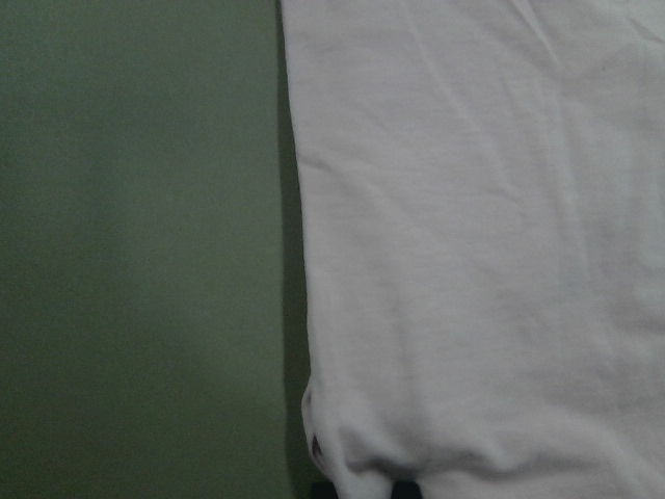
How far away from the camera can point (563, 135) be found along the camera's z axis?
0.170 metres

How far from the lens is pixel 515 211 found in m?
0.164

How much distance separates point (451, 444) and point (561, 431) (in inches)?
1.44

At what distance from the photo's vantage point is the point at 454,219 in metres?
0.163

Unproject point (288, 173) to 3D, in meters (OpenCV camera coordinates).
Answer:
(-0.015, -0.027, 0.164)

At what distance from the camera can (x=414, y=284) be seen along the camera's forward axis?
0.156 meters

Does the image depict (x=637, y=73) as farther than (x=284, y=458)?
Yes

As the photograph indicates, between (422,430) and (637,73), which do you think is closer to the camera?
(422,430)

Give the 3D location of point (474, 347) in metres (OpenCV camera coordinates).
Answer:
(0.045, 0.031, 0.155)

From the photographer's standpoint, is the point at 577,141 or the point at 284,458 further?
the point at 577,141

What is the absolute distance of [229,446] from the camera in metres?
0.149

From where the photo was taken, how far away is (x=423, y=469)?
14.5 cm

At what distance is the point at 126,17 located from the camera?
0.562 ft

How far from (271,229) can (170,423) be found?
2.70 inches

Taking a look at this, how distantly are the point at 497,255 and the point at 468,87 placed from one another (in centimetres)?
6.0

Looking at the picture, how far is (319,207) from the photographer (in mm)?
160

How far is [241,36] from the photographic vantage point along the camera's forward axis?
0.563 ft

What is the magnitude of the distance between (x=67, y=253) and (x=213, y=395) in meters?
0.067

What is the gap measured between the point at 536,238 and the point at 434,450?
3.03 inches

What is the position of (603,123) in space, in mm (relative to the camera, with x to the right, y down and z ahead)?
(96, -46, 171)

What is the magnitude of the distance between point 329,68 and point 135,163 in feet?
0.242
